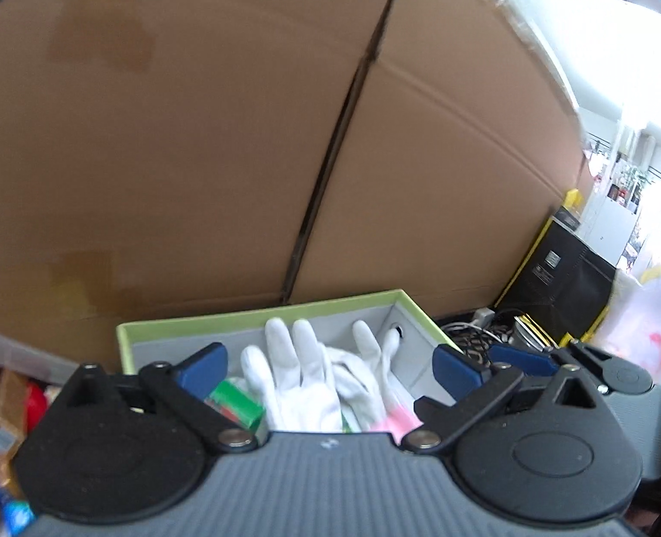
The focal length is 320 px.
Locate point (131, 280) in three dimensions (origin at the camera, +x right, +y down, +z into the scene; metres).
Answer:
(-0.141, 0.009, 0.197)

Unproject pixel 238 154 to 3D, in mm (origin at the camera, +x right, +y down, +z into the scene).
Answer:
(-60, -74, 195)

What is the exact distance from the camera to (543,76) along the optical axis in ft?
1.013

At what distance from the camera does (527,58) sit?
0.906ft

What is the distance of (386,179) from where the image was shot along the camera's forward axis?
272 millimetres

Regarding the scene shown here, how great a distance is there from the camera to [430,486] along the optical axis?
46 mm

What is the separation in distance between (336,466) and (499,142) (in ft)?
1.278

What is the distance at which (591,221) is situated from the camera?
103.8 centimetres

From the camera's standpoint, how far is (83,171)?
14.0 centimetres

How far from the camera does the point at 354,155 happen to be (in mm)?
241

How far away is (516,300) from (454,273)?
232 millimetres

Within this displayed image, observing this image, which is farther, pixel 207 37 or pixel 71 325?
pixel 71 325

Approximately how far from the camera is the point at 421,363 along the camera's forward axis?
1.012 feet

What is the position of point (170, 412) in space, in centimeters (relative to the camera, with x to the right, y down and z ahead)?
(-4.1, 3.7, 6.9)

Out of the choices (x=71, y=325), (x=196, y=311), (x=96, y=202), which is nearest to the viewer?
(x=96, y=202)

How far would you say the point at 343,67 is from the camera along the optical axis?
19.4 cm

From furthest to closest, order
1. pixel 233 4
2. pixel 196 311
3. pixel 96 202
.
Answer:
pixel 196 311, pixel 96 202, pixel 233 4

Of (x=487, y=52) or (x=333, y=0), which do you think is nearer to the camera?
(x=333, y=0)

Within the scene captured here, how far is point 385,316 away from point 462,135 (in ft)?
0.688

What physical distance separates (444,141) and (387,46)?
0.117 metres

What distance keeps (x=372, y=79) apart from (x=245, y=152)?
4.27 inches

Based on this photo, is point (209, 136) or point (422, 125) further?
point (422, 125)

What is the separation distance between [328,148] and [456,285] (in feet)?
1.045
